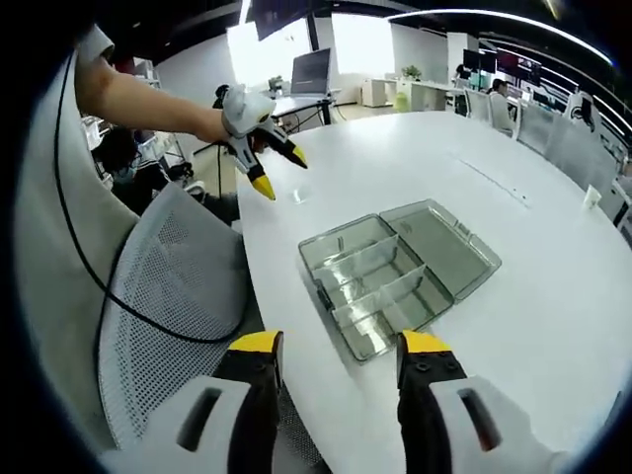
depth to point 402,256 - 25.7 cm.
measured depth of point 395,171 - 44.8 cm.
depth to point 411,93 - 282.9 cm.
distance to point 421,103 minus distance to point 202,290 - 277.8 cm.
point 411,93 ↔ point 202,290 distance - 405.5 cm.
